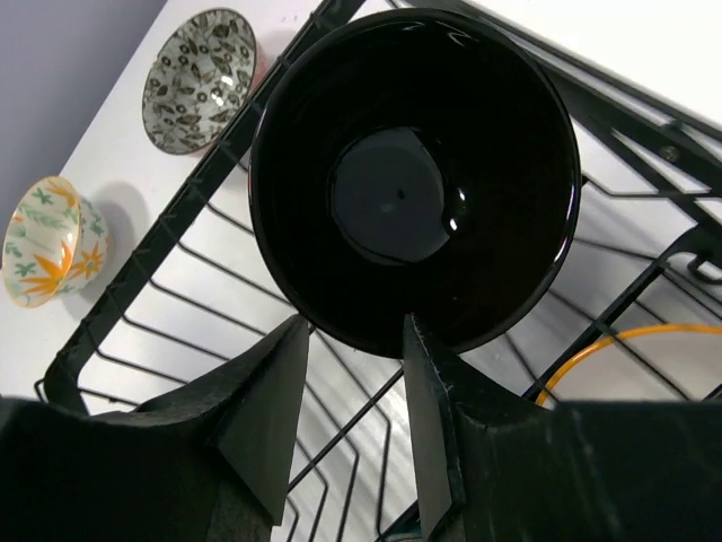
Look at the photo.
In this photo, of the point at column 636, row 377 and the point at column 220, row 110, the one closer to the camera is the point at column 636, row 377.
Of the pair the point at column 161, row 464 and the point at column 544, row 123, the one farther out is the point at column 544, row 123.
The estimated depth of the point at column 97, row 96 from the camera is 51.7 cm.
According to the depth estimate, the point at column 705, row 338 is 21.3 cm from the camera.
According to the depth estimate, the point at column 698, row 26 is 23.8 cm from the camera.
